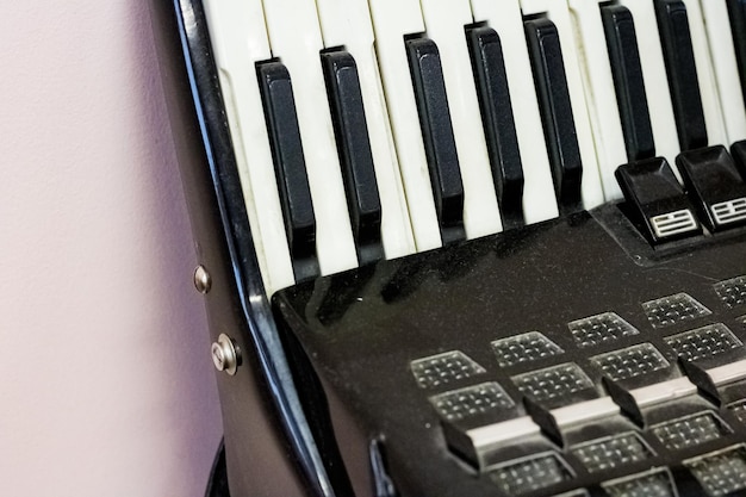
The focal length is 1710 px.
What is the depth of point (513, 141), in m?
0.590
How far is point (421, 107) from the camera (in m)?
0.582
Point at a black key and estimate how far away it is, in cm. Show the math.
Location: (290, 167)
Endpoints: (271, 62), (309, 277)
Size in the image = √((309 − 271)² + (277 − 62)²) = 218 px
Real size ≈ 7.2 cm
Depth = focal length × real size ÷ size in the image = 1710 × 7.2 ÷ 218 = 56.5 cm
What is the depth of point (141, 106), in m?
0.622
